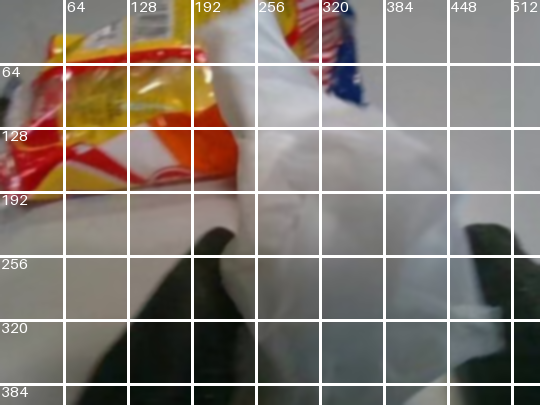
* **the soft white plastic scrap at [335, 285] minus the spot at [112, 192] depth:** -3.4 inches.
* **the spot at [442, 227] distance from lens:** 2.7 inches.
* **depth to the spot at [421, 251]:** 2.6 inches.
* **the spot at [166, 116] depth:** 5.5 inches.
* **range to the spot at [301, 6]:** 6.2 inches.
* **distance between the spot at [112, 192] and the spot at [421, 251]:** 4.4 inches.
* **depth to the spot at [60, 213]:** 5.9 inches.
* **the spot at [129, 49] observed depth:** 6.3 inches.
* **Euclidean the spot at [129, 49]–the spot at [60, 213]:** 2.3 inches.
